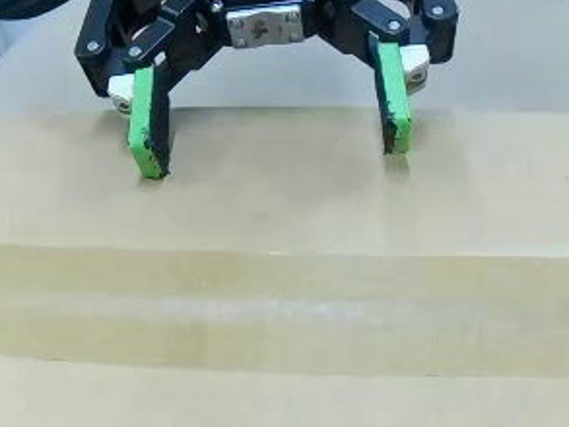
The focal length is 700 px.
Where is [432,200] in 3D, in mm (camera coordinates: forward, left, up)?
(246, -52, 5)

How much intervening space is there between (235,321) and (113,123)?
0.128 meters

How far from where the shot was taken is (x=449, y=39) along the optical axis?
0.268 meters

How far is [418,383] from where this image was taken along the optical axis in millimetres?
166

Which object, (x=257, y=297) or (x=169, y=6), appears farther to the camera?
(x=169, y=6)

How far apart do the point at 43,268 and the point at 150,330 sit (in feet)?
0.164

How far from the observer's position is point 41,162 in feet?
0.904

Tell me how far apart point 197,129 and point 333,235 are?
0.087 metres

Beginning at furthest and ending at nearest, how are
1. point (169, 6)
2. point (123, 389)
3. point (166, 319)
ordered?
point (169, 6) > point (166, 319) > point (123, 389)

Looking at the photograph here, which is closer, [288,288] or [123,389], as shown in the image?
[123,389]

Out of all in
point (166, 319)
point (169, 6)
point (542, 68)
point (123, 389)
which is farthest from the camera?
point (542, 68)

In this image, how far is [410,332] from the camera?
0.652ft

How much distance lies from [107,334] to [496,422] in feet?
0.364

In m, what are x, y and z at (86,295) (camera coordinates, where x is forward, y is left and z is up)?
(0.215, 0.062, -0.025)

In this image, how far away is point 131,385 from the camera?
0.169 meters

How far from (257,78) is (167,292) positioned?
1.205 ft

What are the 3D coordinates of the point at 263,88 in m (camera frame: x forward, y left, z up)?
(0.545, 0.017, 0.098)

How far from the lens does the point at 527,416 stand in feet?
0.511

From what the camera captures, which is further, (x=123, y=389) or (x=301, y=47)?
(x=301, y=47)

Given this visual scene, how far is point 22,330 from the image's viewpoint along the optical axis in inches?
7.53

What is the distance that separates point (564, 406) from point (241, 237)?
4.68 inches

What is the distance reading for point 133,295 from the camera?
0.215 metres

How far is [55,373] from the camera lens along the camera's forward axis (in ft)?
0.565
